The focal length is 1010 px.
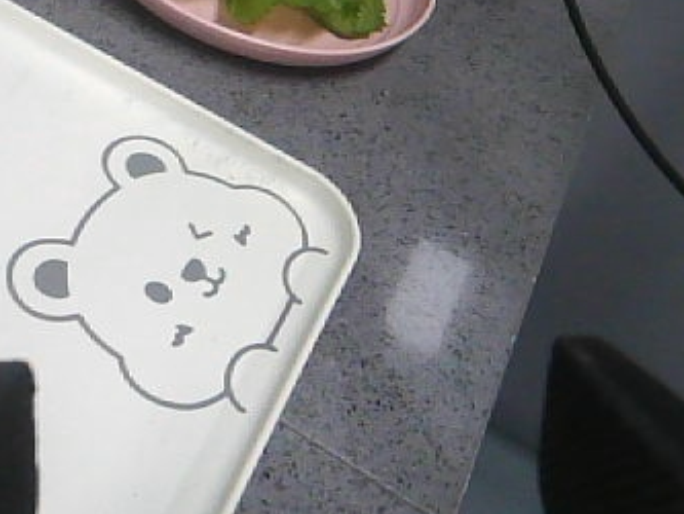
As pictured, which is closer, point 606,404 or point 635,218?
point 606,404

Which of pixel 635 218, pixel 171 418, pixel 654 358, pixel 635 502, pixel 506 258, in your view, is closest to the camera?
pixel 635 502

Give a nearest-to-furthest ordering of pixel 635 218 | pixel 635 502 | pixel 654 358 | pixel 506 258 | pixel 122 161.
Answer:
pixel 635 502 → pixel 122 161 → pixel 506 258 → pixel 635 218 → pixel 654 358

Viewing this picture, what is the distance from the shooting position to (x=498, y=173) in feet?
1.644

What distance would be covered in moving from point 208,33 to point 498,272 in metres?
0.168

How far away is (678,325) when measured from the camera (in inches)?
46.62

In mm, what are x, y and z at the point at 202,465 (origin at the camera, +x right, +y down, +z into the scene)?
(-47, 69, 344)

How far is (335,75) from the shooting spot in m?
0.505

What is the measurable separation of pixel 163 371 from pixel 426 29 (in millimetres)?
279

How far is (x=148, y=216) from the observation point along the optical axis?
0.398 m

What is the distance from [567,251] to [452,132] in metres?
0.686

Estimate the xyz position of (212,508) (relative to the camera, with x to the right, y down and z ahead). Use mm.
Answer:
(-42, 81, 336)

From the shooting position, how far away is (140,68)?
456 millimetres

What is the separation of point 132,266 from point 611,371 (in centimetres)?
29.1

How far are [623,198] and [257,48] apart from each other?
723 mm

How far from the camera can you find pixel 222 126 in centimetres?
42.9

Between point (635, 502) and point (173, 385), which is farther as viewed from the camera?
point (173, 385)

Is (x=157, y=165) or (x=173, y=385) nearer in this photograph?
(x=173, y=385)

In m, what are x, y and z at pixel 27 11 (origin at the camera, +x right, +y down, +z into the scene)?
(-0.144, -0.112, 0.451)

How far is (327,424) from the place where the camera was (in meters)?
0.376

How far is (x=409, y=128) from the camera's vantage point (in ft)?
1.631

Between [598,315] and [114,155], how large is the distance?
90.5cm

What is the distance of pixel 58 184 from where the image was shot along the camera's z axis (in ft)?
1.287
